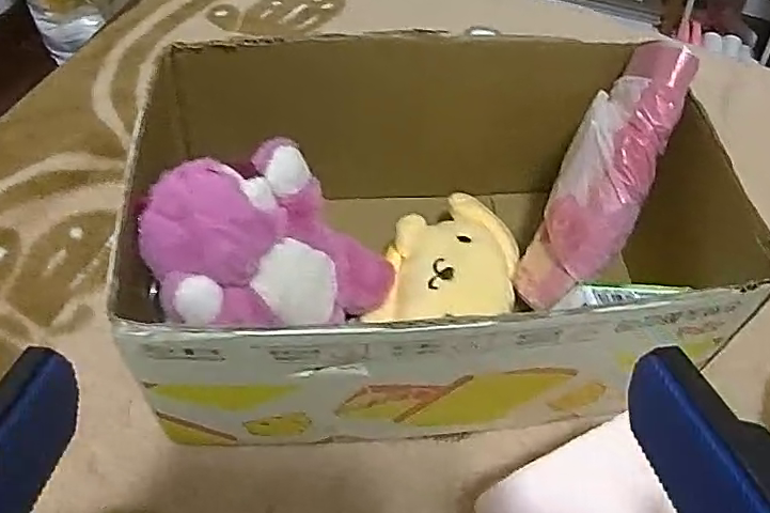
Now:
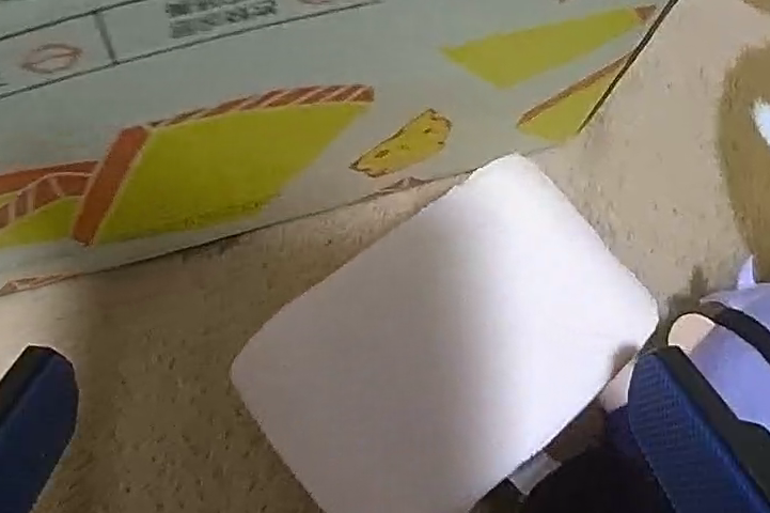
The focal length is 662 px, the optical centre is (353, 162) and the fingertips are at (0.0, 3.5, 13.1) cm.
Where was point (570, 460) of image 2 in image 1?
out of view
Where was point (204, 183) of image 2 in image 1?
[475, 404]
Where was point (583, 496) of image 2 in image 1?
out of view
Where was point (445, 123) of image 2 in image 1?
[603, 388]
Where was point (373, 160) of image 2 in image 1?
[559, 402]
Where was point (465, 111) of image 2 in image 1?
[615, 384]
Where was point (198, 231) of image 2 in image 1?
[454, 427]
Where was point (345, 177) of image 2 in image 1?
[541, 409]
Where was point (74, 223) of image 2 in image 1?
[401, 413]
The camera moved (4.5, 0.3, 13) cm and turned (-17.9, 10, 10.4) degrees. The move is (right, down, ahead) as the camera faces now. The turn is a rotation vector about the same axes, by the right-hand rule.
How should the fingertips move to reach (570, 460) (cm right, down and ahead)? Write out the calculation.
Same point in image 1: out of view, so can't triangulate
Depth: about 13.5 cm
Right of the camera: about 5.0 cm
Down from the camera: about 6.8 cm
Offset = (right, down, depth) - fingertips = (5.0, 6.8, 13.5) - (0.0, 3.5, 13.1) = (5.0, 3.3, 0.4) cm
Would the fingertips close on that exact spot? no
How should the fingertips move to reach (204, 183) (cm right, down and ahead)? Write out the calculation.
Same point in image 1: (475, 404)
Lens distortion: too large to triangulate
Depth: about 13.7 cm
Right of the camera = (x - centre x) * depth / focal length = (204 - 353) * 13.7 / 662 = -3.1 cm
Down from the camera = (y - centre y) * depth / focal length = (183 - 162) * 13.7 / 662 = 0.4 cm
Offset = (right, down, depth) - fingertips = (-3.1, 0.4, 13.7) - (0.0, 3.5, 13.1) = (-3.1, -3.1, 0.6) cm
Would the fingertips close on that exact spot? no
